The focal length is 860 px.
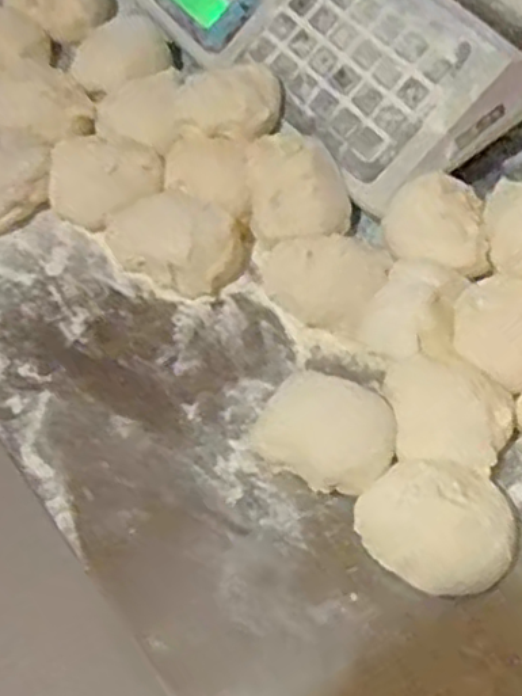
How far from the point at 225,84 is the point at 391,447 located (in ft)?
0.819

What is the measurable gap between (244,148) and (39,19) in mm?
197

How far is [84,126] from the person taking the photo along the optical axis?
0.572m

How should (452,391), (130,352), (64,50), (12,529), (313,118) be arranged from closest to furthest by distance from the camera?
(452,391) < (130,352) < (313,118) < (64,50) < (12,529)

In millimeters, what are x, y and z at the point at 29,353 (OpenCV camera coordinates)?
(-133, 4, 504)

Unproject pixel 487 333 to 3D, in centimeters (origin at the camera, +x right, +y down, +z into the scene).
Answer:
(12.3, -0.7, 45.8)

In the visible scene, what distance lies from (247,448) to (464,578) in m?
0.134

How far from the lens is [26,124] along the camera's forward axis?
22.16 inches

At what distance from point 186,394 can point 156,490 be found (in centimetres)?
6.2

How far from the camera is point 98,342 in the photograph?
50.8cm

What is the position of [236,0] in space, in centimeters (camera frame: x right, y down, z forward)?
(-1.5, -23.5, 60.9)

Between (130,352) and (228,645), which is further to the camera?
(130,352)

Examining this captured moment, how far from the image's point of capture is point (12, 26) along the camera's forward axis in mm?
616

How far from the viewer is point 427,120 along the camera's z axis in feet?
1.705

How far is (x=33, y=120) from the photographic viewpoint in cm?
56.5

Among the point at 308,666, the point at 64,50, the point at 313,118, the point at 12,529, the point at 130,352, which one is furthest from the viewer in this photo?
the point at 12,529

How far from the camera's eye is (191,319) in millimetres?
514

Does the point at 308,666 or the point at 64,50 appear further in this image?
the point at 64,50

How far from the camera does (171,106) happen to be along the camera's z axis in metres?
0.550

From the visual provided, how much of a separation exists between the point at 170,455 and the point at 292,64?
10.75 inches

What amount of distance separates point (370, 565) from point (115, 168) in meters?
0.286

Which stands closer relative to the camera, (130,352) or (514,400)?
(514,400)

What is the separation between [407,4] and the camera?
54.1 cm
